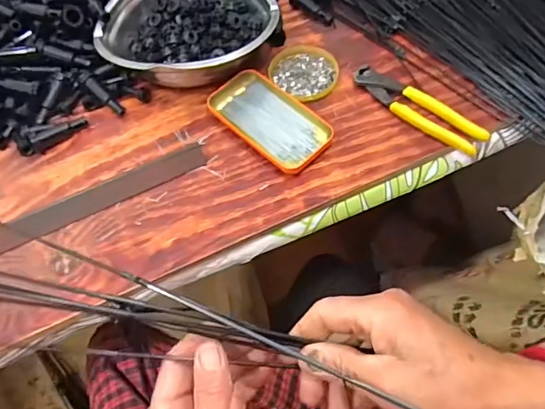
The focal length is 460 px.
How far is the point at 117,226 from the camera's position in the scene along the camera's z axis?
0.488 meters

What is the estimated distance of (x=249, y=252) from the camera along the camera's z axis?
49.4 cm

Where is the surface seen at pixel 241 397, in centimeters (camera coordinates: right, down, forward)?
(-2.2, 14.0, 33.7)

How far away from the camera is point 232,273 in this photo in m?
1.247

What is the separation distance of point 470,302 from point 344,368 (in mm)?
637

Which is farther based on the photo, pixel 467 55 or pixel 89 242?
pixel 467 55

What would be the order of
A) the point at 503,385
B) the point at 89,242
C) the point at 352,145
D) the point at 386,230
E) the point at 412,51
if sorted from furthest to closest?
the point at 386,230
the point at 412,51
the point at 352,145
the point at 89,242
the point at 503,385

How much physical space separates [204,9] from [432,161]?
34.0cm

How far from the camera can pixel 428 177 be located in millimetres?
533

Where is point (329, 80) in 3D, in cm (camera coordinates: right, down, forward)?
(7.0, -15.4, 57.1)

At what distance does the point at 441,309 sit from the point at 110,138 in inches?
27.66

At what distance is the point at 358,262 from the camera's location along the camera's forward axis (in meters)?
1.214

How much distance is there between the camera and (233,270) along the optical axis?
124.4cm

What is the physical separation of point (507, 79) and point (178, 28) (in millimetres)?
404

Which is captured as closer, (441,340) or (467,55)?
(441,340)

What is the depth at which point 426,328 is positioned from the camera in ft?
0.893

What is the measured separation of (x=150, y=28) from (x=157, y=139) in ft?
0.530

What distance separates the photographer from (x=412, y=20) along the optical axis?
1.973 feet

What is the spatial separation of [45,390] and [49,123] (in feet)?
2.785

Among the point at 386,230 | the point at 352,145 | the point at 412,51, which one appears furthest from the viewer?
the point at 386,230

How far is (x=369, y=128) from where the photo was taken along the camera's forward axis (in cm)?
53.6

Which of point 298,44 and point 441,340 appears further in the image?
point 298,44

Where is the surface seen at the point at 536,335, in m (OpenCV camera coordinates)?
(0.384, 0.191, 0.686)
